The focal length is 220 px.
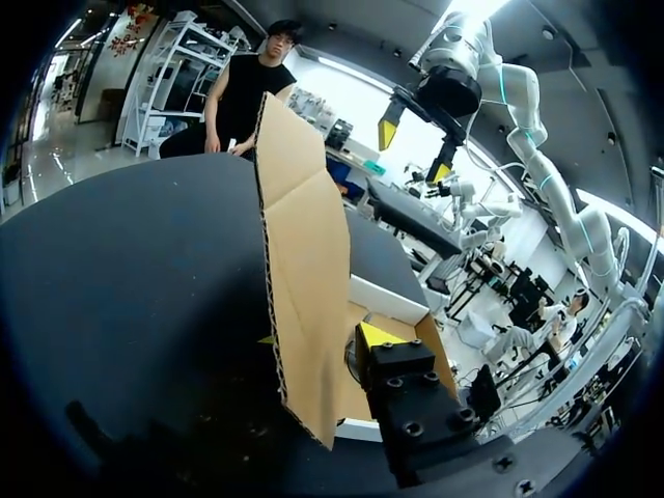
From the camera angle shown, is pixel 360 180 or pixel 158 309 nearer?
pixel 158 309

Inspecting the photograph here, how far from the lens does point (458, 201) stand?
135.7 cm

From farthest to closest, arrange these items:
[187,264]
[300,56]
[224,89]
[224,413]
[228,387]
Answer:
[300,56], [224,89], [187,264], [228,387], [224,413]

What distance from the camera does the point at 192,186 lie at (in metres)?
0.35

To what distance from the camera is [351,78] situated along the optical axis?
383.1cm

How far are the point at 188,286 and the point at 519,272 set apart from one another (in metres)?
6.95

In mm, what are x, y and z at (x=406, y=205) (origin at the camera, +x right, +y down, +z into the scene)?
(566, -297, 1639)

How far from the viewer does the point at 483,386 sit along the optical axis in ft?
2.25

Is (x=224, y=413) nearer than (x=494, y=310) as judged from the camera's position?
Yes

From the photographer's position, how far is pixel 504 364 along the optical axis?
170.4 centimetres

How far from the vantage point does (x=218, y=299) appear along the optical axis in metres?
0.20

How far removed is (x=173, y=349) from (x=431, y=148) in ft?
16.95

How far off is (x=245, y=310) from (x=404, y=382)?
17.9 cm

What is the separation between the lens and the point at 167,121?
195.5cm

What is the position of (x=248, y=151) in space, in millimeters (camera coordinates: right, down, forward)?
(-481, -517, 1092)

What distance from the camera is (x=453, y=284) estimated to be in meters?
1.96

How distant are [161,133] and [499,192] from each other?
6916 millimetres

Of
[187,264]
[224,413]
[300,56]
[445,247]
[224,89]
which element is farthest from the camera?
[300,56]

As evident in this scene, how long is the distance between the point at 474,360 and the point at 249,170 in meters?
2.39

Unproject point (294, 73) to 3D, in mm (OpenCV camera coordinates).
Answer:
(-918, -3943, 3876)

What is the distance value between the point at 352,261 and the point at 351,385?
249 millimetres

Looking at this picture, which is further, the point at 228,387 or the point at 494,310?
the point at 494,310

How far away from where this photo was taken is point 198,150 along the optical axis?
0.94 m
